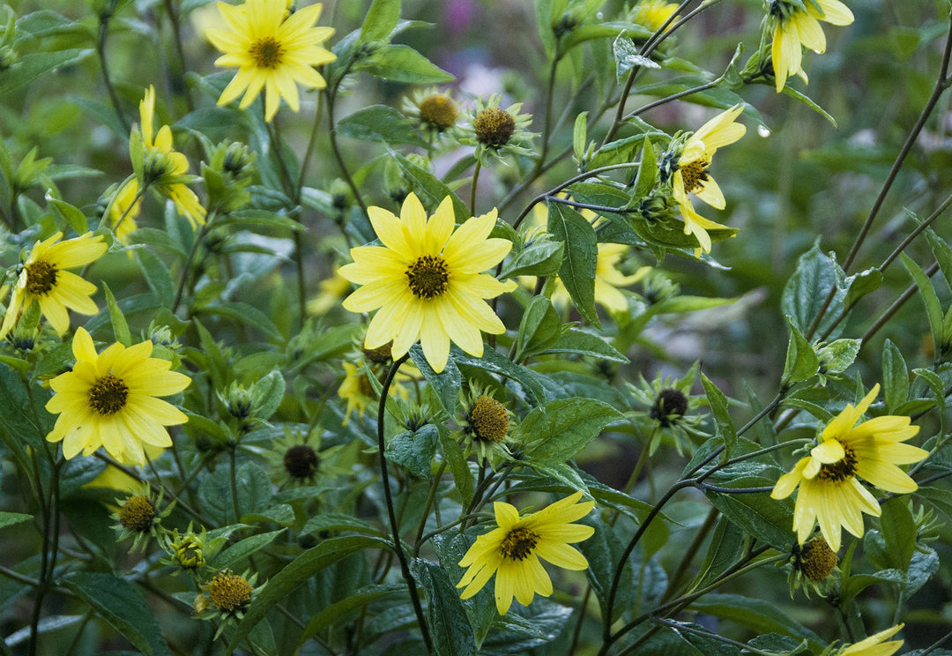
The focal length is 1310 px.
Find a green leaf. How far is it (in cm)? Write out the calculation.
Location: (298, 577)
Opposite edges: (226, 649), (360, 535)
Apparent size = sqrt((360 - 226)^2 + (649 - 535)^2) = 176 px
Physical size: about 7.5 cm
Depth = focal length * physical size / apparent size = 1310 * 7.5 / 176 = 55.8 cm
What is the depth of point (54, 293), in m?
0.587
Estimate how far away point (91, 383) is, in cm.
55.7
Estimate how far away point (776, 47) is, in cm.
56.3
